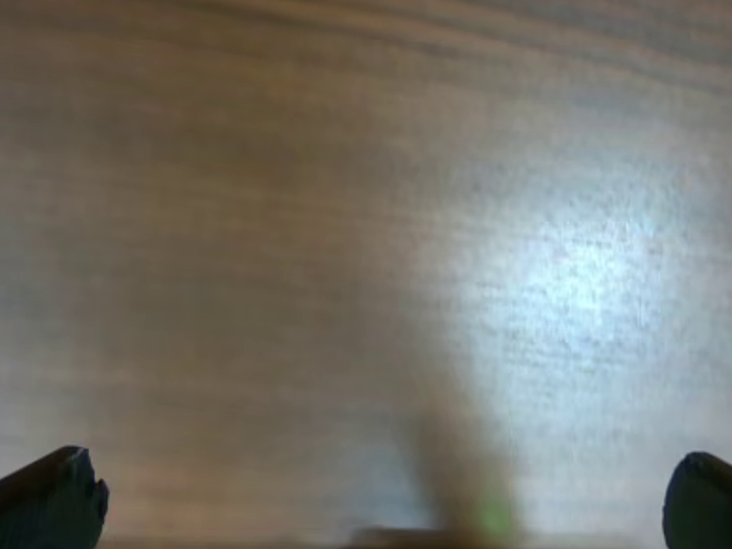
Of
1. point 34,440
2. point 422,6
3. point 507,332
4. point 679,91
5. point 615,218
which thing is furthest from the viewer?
point 34,440

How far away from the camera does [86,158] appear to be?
0.747ft

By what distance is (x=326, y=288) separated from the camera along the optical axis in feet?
0.875

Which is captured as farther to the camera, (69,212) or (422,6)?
(69,212)

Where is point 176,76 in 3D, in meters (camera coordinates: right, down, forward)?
(-0.065, -0.069, 0.212)

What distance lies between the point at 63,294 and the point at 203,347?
62mm

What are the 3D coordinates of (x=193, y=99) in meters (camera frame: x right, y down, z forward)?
(-0.061, -0.062, 0.217)

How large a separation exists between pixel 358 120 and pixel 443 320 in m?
0.103

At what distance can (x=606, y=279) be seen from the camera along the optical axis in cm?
27.1

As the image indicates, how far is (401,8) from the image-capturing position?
20.3cm

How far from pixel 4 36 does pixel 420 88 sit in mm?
140

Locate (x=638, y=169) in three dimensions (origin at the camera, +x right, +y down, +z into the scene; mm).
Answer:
(109, -42, 241)

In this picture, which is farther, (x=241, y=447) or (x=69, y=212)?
(x=241, y=447)

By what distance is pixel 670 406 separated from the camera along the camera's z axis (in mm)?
321

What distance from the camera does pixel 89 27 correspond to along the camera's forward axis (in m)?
0.202

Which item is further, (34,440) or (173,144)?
(34,440)

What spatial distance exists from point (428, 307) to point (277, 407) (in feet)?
0.306

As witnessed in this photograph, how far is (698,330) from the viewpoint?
0.958ft

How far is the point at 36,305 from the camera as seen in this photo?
264 mm

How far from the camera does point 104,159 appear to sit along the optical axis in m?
0.228

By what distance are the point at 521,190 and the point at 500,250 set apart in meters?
0.029

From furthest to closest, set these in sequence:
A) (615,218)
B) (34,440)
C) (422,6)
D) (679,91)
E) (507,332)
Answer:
(34,440) → (507,332) → (615,218) → (679,91) → (422,6)

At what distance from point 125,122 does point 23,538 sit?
17.3 centimetres
